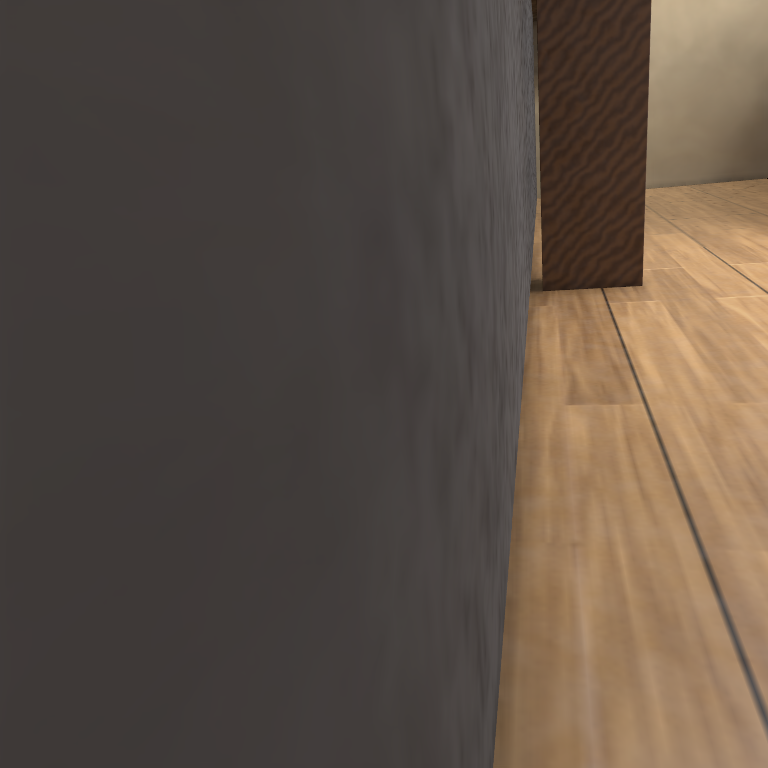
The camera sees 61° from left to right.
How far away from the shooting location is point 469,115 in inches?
17.62

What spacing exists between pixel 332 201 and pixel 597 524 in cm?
76.8

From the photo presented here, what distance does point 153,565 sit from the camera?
3.21 inches

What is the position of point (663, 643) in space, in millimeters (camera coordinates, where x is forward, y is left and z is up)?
(631, -272, -253)

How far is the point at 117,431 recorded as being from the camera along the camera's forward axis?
0.075m

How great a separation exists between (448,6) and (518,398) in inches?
32.12

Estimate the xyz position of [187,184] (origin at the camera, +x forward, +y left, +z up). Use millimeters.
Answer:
(91, 28, 28)

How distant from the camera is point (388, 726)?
19.6cm

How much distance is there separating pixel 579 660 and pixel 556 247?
159.5 cm

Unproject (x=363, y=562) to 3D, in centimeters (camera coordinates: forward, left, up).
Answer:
(17.3, 0.5, -4.8)

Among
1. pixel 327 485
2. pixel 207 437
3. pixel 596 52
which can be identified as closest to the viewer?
pixel 207 437

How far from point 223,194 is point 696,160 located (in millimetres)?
5332

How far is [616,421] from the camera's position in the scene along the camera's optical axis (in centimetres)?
111.1

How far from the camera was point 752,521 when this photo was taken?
0.802 metres

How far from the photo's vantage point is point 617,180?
1.910m

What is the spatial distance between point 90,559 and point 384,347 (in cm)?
13.7

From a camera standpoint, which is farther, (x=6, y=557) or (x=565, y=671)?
(x=565, y=671)

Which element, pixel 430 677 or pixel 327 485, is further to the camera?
pixel 430 677

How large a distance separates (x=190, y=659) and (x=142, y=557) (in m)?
0.020

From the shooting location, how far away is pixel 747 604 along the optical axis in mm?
668

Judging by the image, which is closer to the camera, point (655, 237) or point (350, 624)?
point (350, 624)

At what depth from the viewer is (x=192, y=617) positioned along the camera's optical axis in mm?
90

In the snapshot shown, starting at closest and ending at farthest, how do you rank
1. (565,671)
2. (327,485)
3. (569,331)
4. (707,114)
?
(327,485) → (565,671) → (569,331) → (707,114)
